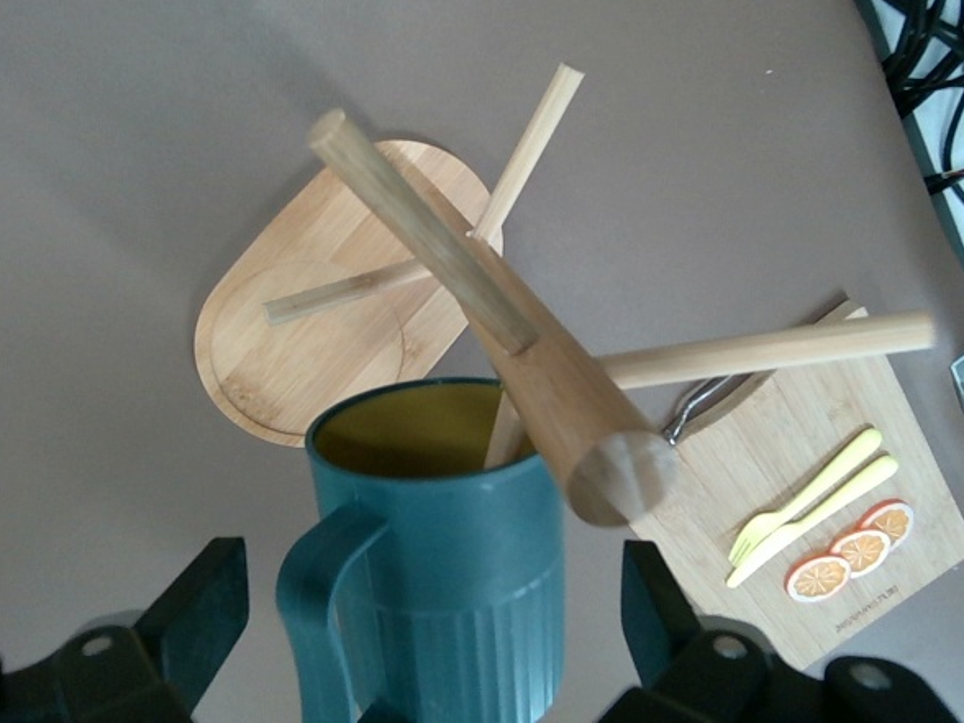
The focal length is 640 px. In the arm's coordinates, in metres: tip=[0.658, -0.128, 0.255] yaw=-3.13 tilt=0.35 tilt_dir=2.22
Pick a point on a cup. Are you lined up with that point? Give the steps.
Cup: pixel (433, 551)
Going straight down, the gripper lands at: (433, 573)
Error right in the picture ~ 0.001 m
Error up in the picture ~ 0.006 m
Picture right, in the arm's axes = (cos(yaw), sin(yaw)) = (cos(-3.13), sin(-3.13)) = (-1.000, -0.012)
Picture up, in the arm's axes = (-sin(yaw), cos(yaw)) = (0.012, -1.000)
Move = error right * picture right + error up * picture up = 0.001 * (-1.000, -0.012) + 0.006 * (0.012, -1.000) = (-0.001, -0.006) m
Goal = tip + move = (0.658, -0.128) + (-0.001, -0.006) = (0.657, -0.134) m
Distance to move = sqrt((-0.001)**2 + (-0.006)**2) = 0.006 m
Lined up (within 0.02 m)? 0.006 < 0.02, so yes
